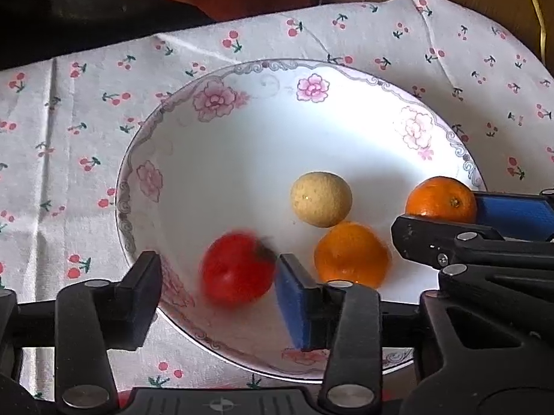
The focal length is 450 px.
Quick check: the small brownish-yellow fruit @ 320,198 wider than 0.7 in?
Yes

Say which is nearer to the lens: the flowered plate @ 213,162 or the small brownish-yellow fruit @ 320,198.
The small brownish-yellow fruit

